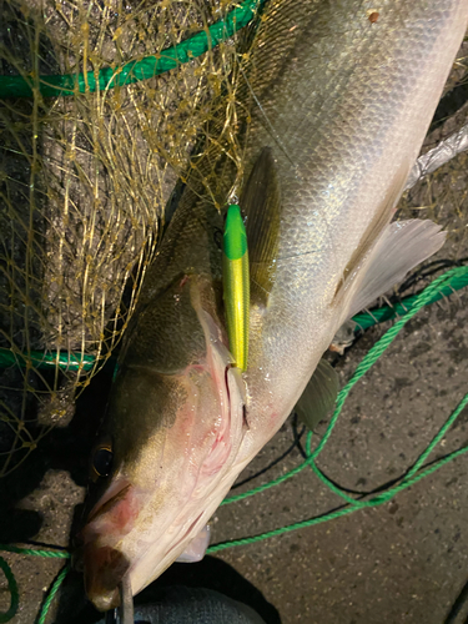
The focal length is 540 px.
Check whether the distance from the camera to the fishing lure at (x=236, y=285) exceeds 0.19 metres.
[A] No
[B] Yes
[B] Yes

